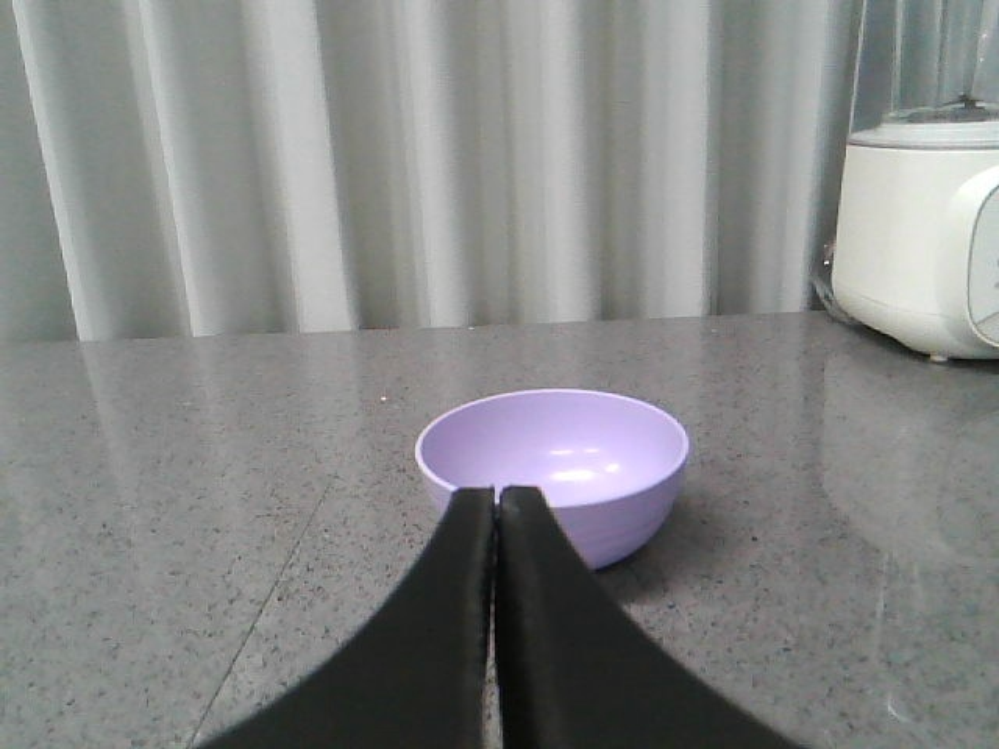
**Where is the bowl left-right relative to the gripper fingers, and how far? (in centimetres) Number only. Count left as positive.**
-6.0

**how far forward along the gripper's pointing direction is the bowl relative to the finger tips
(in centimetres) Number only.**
27.0

